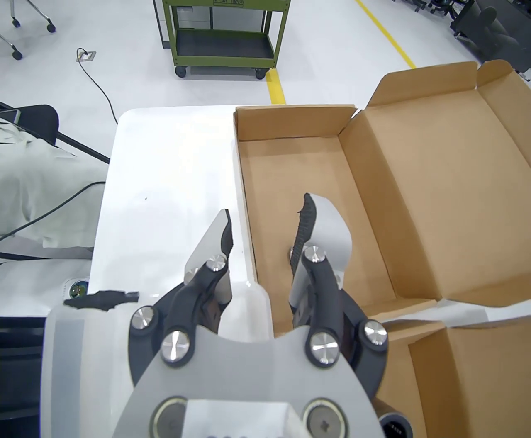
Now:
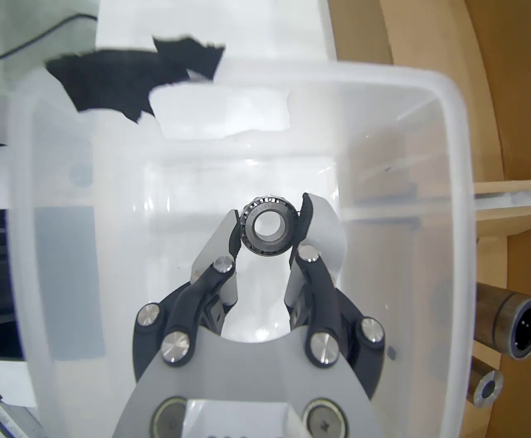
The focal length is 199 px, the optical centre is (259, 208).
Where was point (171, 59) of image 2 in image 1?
[117, 301]
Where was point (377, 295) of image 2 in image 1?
hidden
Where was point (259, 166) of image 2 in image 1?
hidden
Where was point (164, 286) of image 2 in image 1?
[122, 403]
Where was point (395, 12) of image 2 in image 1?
[289, 189]
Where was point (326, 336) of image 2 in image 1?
on the gripper
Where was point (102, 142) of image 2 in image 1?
hidden
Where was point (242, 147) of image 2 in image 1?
hidden
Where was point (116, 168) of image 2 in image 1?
[100, 316]
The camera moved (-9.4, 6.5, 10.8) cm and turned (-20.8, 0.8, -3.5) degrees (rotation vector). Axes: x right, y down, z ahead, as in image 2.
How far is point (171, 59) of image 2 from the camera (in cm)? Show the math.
Same point in image 1: (117, 301)
Lens distortion: too large to triangulate
Depth ≈ 7.1 cm
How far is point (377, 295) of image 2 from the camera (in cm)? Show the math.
Same point in image 1: hidden, so can't triangulate
Depth ≈ 14.1 cm
